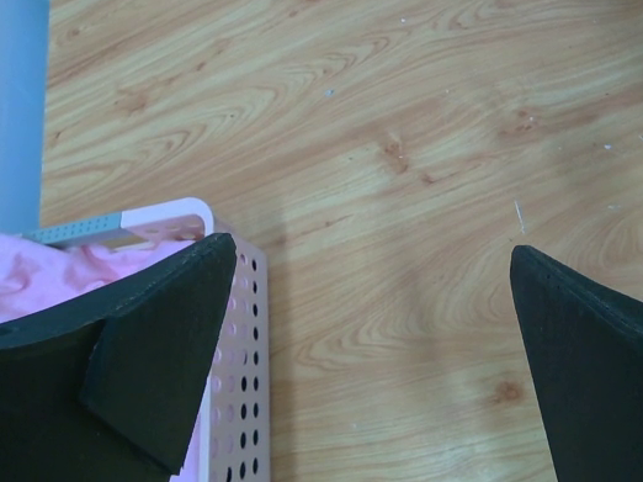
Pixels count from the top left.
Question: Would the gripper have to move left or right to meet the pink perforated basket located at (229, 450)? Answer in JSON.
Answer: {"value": "left"}

